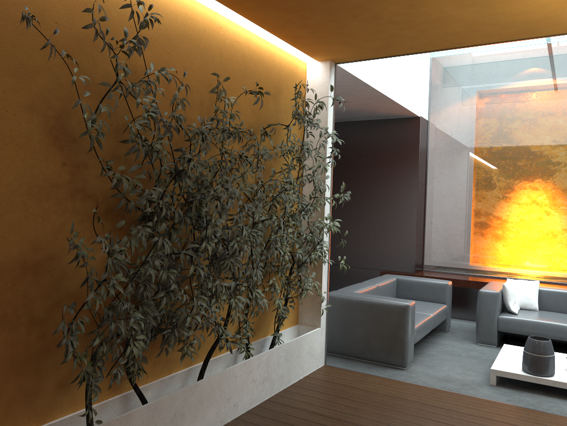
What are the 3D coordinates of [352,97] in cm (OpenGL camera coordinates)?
(90, 149, -633)

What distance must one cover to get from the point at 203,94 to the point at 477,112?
5364mm

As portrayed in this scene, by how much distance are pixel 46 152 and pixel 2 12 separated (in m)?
0.67

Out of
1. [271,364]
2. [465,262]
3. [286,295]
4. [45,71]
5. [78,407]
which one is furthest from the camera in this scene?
[465,262]

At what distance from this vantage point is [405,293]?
659cm

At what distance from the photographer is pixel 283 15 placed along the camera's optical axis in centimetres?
368

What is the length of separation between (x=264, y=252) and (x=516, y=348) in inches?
126

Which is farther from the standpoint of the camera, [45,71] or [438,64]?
[438,64]

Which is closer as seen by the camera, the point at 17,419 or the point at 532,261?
the point at 17,419

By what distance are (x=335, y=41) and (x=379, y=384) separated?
9.96 feet

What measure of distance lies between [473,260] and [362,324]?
3.30m

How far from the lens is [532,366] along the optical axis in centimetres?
436

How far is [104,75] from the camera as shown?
9.22 feet

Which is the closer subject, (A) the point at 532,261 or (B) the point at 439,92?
(A) the point at 532,261

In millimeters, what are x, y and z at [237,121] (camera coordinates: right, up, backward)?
(-365, 728, -3924)

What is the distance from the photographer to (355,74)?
531 centimetres

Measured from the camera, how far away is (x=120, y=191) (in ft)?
9.65

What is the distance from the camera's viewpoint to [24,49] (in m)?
2.40

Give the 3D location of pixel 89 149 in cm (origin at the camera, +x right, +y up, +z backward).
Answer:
(-108, 35, -274)

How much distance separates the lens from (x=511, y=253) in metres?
7.27

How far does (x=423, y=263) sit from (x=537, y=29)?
4701 mm

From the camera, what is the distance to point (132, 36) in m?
2.97

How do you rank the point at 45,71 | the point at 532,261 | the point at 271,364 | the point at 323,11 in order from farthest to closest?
the point at 532,261, the point at 271,364, the point at 323,11, the point at 45,71
